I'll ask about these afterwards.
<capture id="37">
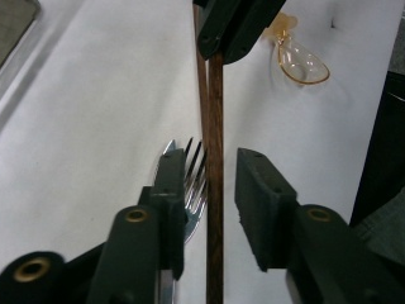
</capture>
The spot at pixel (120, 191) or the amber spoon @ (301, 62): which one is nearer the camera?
spot at pixel (120, 191)
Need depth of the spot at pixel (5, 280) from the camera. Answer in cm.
5.1
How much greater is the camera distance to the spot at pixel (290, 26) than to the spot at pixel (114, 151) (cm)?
3.1
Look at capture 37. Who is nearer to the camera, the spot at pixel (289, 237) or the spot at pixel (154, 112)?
spot at pixel (289, 237)
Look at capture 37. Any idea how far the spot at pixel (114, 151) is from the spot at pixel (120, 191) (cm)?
2.6
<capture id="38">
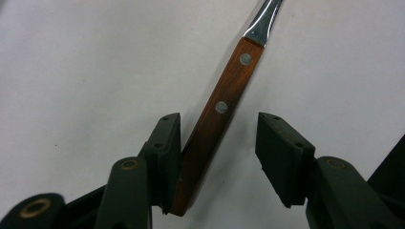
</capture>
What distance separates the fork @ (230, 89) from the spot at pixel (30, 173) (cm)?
12.2
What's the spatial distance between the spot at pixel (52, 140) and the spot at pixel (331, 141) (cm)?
15.8
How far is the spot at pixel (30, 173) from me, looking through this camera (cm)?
11.7
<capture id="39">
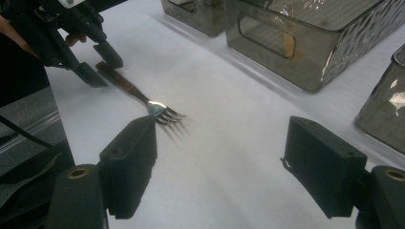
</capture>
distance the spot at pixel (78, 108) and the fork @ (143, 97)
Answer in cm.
9.4
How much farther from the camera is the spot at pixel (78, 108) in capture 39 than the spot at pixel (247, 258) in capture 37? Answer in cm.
11.8
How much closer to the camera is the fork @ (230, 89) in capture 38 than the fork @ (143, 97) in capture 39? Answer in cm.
15.9
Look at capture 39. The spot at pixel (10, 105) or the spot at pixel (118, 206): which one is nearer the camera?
spot at pixel (118, 206)
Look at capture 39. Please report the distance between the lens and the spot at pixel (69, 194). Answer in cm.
5.5
